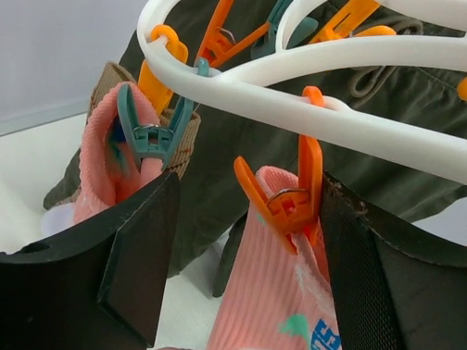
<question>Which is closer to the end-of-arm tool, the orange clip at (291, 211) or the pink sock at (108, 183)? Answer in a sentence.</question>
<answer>If you compare the orange clip at (291, 211) and the pink sock at (108, 183), the one nearest the gripper jaws is the orange clip.</answer>
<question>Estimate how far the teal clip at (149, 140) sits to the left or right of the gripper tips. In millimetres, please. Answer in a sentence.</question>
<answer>Measured left/right from the fingertips, the teal clip at (149, 140) sits 40 millimetres left.</answer>
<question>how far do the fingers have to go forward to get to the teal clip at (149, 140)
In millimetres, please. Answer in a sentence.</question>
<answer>The forward distance from the fingertips along the gripper's axis to the teal clip at (149, 140) is 15 millimetres.</answer>
